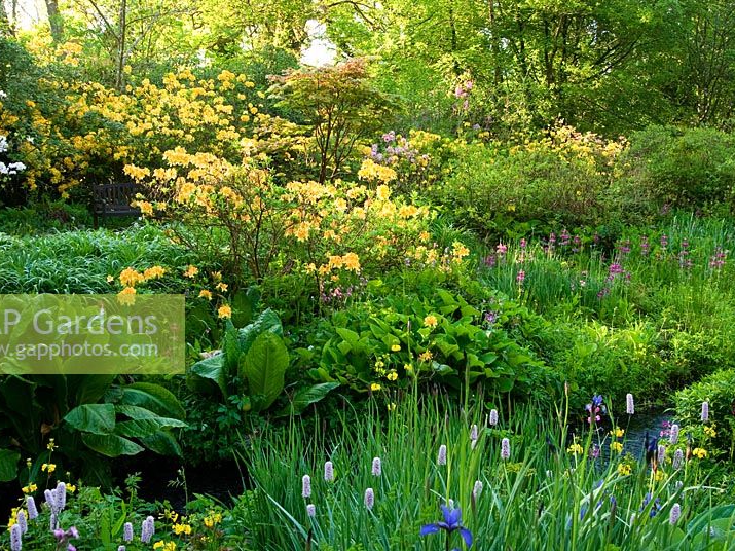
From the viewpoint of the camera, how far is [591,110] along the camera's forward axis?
51.5ft

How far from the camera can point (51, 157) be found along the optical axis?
33.1 feet

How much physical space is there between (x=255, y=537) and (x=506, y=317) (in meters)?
2.89

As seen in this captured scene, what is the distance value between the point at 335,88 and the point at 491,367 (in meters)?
4.64

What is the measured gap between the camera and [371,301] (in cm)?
504

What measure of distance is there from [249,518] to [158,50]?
55.1 feet

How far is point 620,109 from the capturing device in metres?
15.7

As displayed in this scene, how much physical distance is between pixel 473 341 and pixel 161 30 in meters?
15.2

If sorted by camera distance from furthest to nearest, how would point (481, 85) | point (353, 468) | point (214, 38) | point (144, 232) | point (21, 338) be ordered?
1. point (214, 38)
2. point (481, 85)
3. point (144, 232)
4. point (21, 338)
5. point (353, 468)

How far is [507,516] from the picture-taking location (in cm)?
176

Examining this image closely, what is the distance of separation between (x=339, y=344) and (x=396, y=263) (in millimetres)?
1661

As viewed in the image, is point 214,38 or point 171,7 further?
point 214,38

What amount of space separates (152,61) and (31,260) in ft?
32.6

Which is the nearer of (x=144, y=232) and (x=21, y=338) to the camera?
(x=21, y=338)

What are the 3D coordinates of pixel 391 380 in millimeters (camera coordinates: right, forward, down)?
(130, 4090, 580)

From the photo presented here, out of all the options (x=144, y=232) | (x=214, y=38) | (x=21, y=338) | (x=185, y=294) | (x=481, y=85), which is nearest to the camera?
(x=21, y=338)

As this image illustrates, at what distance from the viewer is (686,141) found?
9983 millimetres

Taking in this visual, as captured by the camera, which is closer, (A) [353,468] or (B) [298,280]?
(A) [353,468]

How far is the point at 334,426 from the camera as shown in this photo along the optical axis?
3935 mm

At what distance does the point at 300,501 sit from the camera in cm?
236

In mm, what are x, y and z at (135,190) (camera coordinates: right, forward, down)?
(-3047, 9675, -1112)

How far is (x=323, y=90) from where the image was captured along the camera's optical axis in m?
8.07

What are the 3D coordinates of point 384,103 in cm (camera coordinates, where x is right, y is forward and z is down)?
(20, 854, -198)
